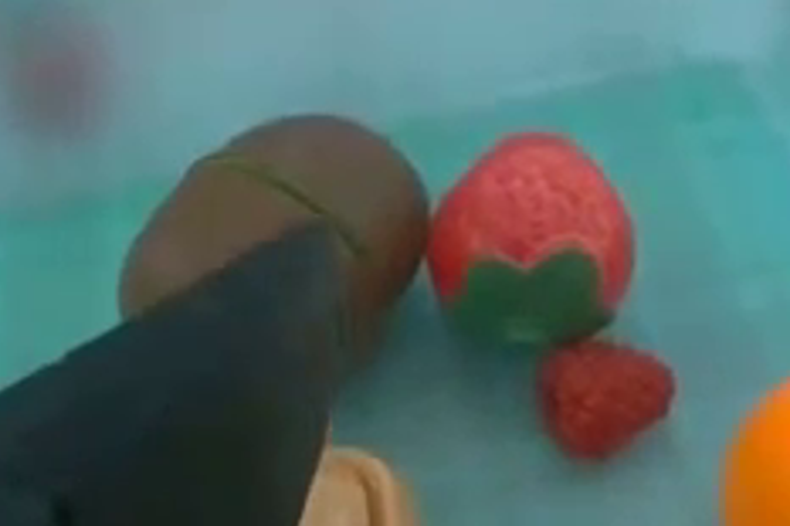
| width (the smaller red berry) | 27 millimeters |
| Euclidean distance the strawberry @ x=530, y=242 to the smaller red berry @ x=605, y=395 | 34 millimeters |
